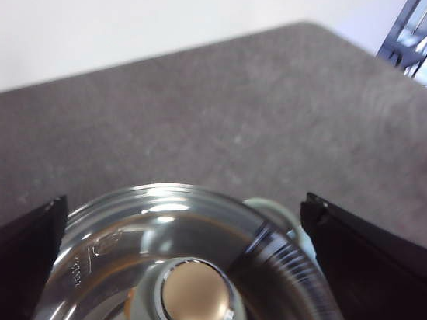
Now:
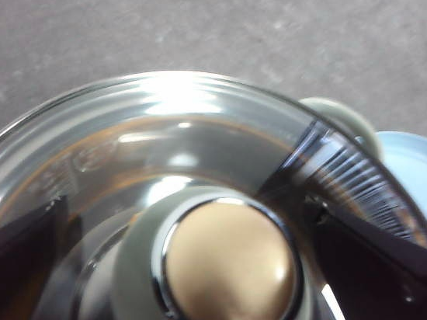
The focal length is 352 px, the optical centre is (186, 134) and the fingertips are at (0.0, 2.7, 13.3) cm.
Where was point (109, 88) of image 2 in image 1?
[119, 197]
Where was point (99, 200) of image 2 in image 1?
[104, 280]
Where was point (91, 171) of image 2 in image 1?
[102, 255]
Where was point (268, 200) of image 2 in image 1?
[235, 278]
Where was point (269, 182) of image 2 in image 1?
[234, 264]
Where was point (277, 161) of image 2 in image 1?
[240, 249]
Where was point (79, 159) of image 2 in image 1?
[96, 246]
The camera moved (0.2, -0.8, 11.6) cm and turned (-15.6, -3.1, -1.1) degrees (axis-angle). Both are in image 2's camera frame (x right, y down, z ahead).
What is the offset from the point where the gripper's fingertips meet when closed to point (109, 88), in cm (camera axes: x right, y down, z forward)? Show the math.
Match in image 1: (119, 197)
Lens distortion: small
Without the rotation = (119, 197) rotated by (15.6, 3.1, 1.1) degrees = (139, 99)
Disparity in x = 139 − 109 = 30 px
Pixels from centre = 139 − 186 = -47 px
Depth = (focal length × move right − pixels from centre × move ahead) ÷ disparity = (352 × 0.2 − (-47) × 11.6) ÷ 30 = (70.4 − (-545.2)) ÷ 30 = 615.6 ÷ 30 = 20.5 cm
Right of the camera = (x − centre x) × depth ÷ focal length = (109 − 186) × 20.5 ÷ 352 = -4.5 cm
Down from the camera = (y − centre y) × depth ÷ focal length = (88 − 134) × 20.5 ÷ 352 = -2.7 cm
Offset = (right, down, depth) − fingertips = (-4.5, -2.7, 20.5) − (0.0, 2.7, 13.3) = (-4.5, -5.4, 7.2) cm
If I closed now, would that point be between the fingertips? no
